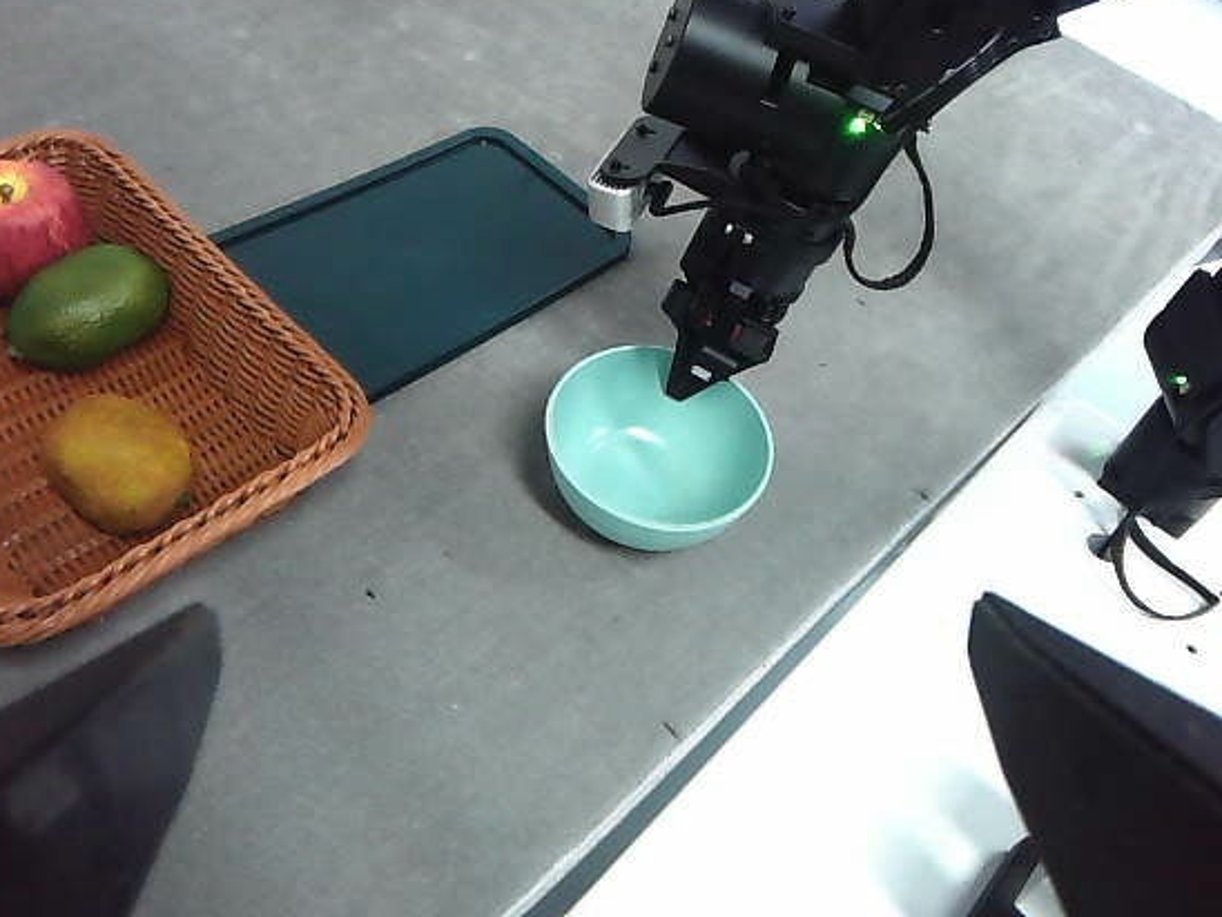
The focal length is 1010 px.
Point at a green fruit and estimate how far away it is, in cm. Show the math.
Location: (88, 304)
Opposite edges: (58, 259), (114, 355)
Apparent size = √((114 - 58)² + (355 - 259)²) = 111 px
Actual size ≈ 5.6 cm
Depth = focal length × actual size / apparent size = 1010 × 5.6 / 111 = 51.0 cm
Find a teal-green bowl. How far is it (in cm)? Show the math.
Location: (661, 462)
Opposite edges: (550, 400), (755, 502)
Apparent size = √((755 - 550)² + (502 - 400)²) = 229 px
Actual size ≈ 12.0 cm
Depth = focal length × actual size / apparent size = 1010 × 12.0 / 229 = 52.9 cm
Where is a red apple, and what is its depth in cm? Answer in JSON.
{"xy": [10, 215], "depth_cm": 52.1}
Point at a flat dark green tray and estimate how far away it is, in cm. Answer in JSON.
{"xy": [429, 248], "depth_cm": 66.5}
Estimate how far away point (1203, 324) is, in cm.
54.2
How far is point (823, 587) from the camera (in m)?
0.544
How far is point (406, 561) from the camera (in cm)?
51.3
